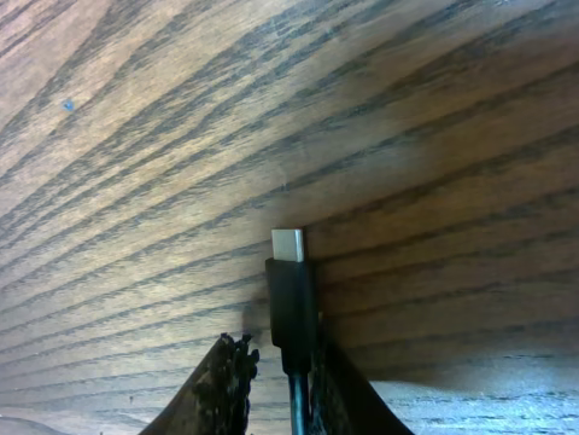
What distance is the surface at (57, 257) from the camera at?
A: 0.091 m
B: 0.128 m
B
What distance is the surface at (171, 215) from the camera at?
A: 0.103 m
B: 0.071 m
A
What distance is the surface at (358, 148) from the camera at?
A: 0.038 m
B: 0.018 m
C: 0.165 m
D: 0.079 m
D
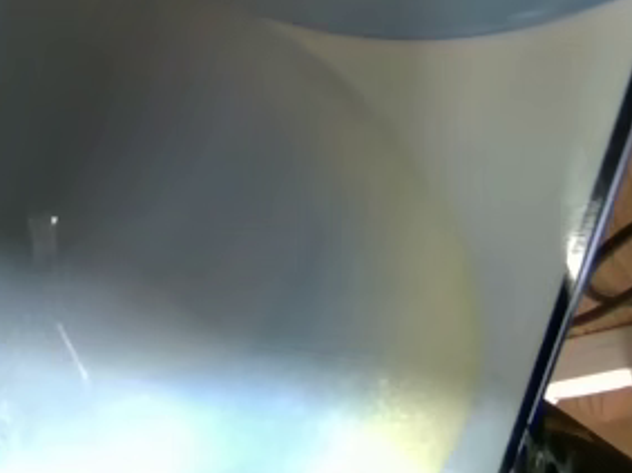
What distance is the surface at (130, 228) from the camera at?
A: 0.071 m
B: 0.221 m
C: 0.125 m
D: 0.040 m
A
What distance is the surface at (597, 425) from the camera at?
A: 0.819 m
B: 1.347 m
A
What distance is the surface at (222, 121) from the camera at?
A: 0.066 m
B: 0.030 m
C: 0.020 m
D: 0.045 m
A
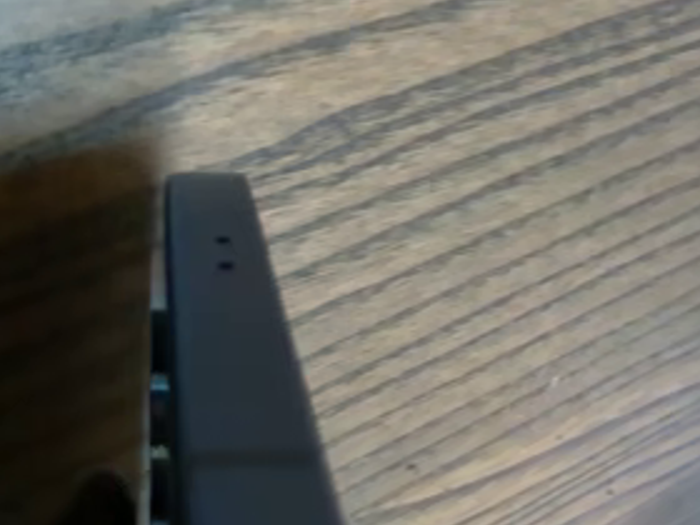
What distance is the surface at (348, 331) from the camera at?
A: 0.247 m
B: 0.126 m
B
What distance is the surface at (648, 13) from the camera at?
A: 0.077 m
B: 0.138 m
B
What distance is the surface at (388, 421) from the camera at?
A: 0.293 m
B: 0.144 m
B
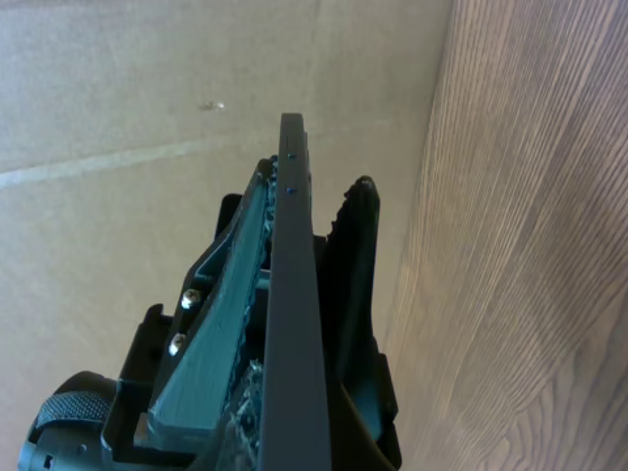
What distance is the surface at (431, 92) from the camera at?
A: 0.446 m
B: 0.205 m
A
What distance is the surface at (360, 80) from the camera at?
A: 0.193 m
B: 0.413 m
C: 0.282 m
B
What distance is the surface at (438, 306) from the camera at?
A: 1.184 m
B: 0.551 m
C: 0.257 m
B
